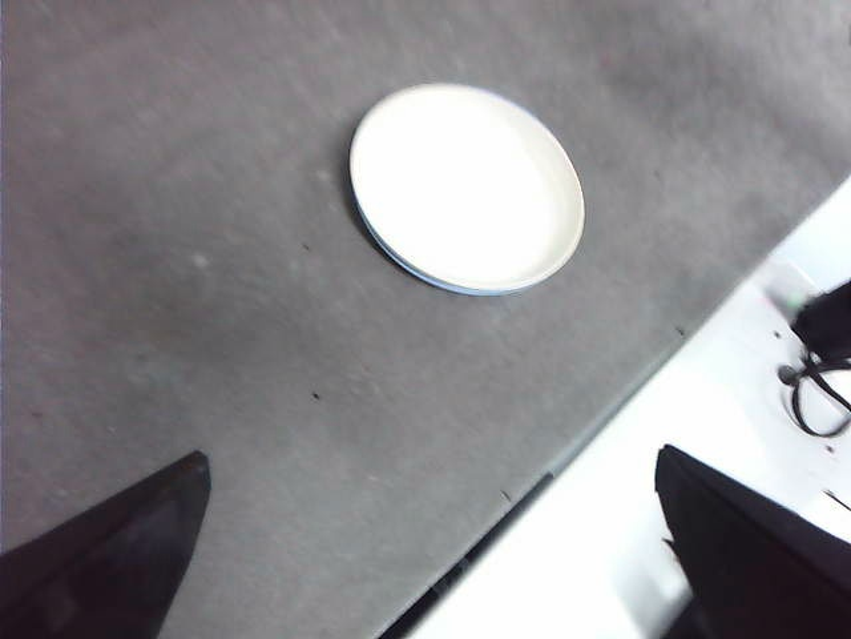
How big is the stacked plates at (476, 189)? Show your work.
Actual size: about 20.1 cm
Opposite edges: (353, 189), (581, 189)
Apparent size = 581 - 353 = 228 px
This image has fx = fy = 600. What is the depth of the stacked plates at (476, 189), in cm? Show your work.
Depth = focal length * actual size / apparent size = 600 * 20.1 / 228 = 52.9 cm
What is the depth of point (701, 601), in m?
0.11
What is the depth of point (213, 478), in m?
0.41
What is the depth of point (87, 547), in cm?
8.6
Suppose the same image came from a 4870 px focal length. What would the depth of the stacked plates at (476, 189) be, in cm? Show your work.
Depth = focal length * actual size / apparent size = 4870 * 20.1 / 228 = 429.3 cm
